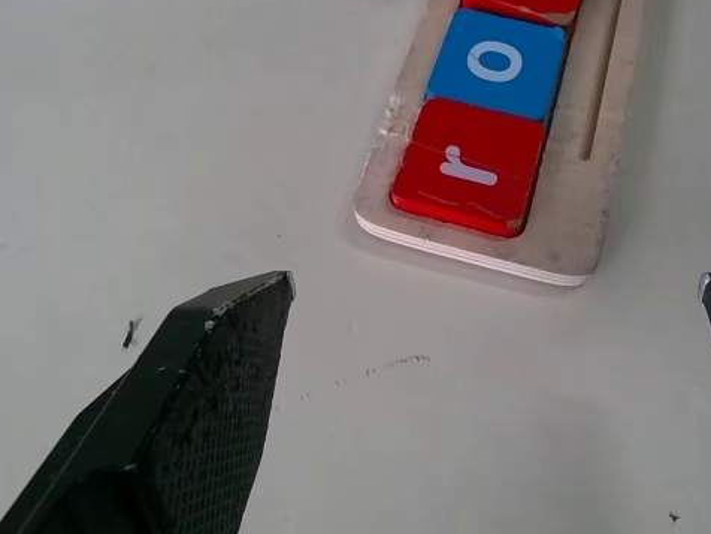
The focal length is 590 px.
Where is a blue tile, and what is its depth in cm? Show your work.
Location: (496, 63)
Edges: (439, 51), (558, 76)
Apparent size = sqrt((558 - 439)**2 + (76 - 51)**2) = 122 px
Physical size ~ 3.1 cm
Depth = focal length * physical size / apparent size = 590 * 3.1 / 122 = 15.0 cm
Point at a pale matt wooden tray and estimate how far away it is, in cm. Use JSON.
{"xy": [556, 250], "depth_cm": 13.7}
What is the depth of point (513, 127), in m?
0.143
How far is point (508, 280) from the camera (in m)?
0.139
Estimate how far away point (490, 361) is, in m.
0.132
